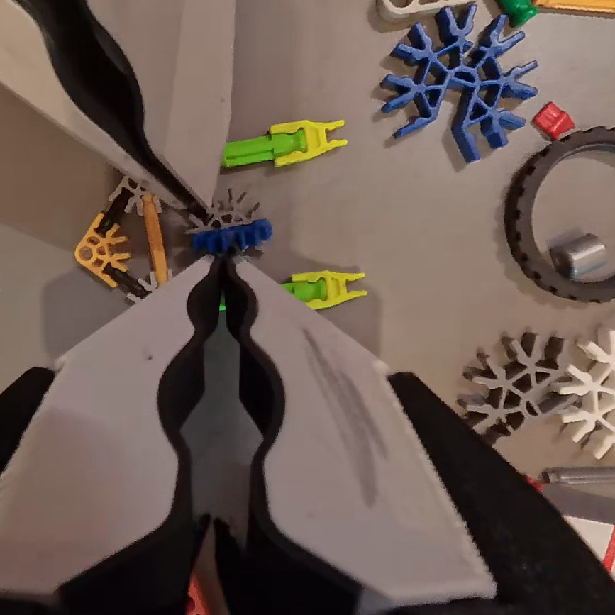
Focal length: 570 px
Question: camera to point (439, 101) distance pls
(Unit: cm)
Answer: Approx. 15.3 cm

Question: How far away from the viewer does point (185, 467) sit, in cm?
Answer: Approx. 7.6 cm

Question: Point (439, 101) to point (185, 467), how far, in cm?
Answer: Approx. 11.8 cm

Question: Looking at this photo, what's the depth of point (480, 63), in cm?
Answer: Approx. 15.3 cm

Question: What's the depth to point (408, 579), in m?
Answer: Approx. 0.066 m

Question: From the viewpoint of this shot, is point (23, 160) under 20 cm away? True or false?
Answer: True

